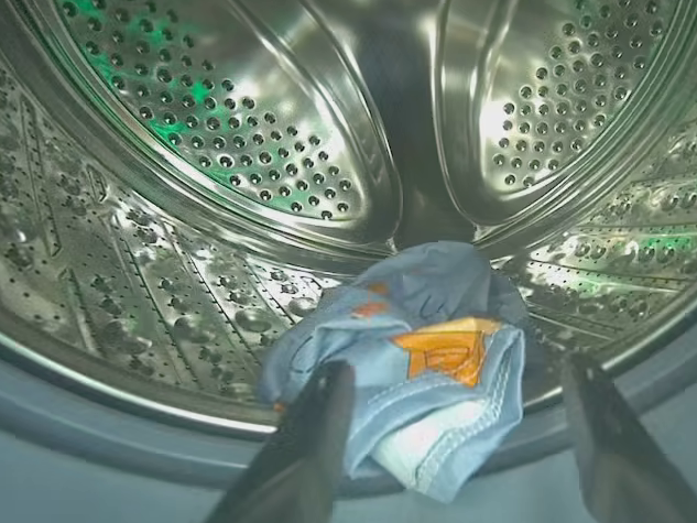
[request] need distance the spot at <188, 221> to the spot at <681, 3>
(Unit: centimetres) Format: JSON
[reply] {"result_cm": 39.3}
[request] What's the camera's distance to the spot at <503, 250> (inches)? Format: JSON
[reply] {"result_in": 17.7}
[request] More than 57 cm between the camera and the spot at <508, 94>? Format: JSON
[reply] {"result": false}
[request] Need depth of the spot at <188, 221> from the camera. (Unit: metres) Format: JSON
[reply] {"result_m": 0.467}
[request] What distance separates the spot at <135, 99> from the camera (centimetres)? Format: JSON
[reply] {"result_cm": 44.8}
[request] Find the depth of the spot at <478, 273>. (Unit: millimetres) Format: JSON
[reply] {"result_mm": 334}
